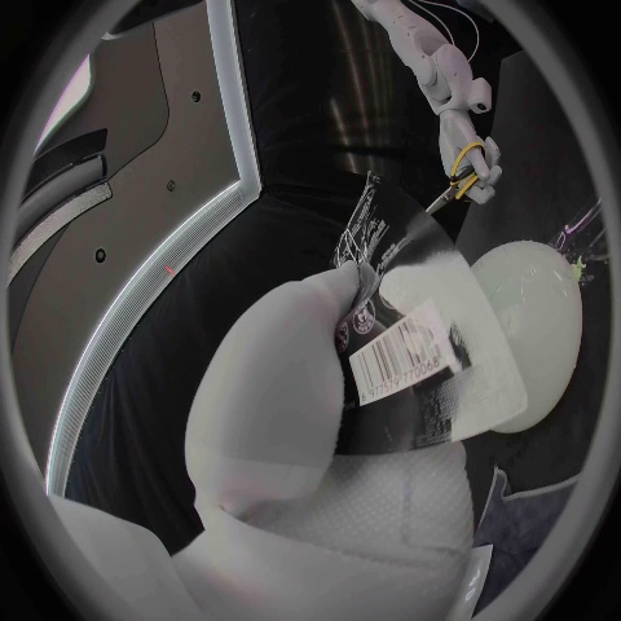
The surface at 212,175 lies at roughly 39.9 inches from the camera.
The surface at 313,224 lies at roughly 43.6 inches from the camera.
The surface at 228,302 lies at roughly 34.1 inches from the camera.
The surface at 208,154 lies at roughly 35.9 inches from the camera.
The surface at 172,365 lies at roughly 27.5 inches from the camera.
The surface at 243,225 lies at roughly 47.6 inches from the camera.
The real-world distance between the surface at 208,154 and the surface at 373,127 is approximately 41.9 inches.
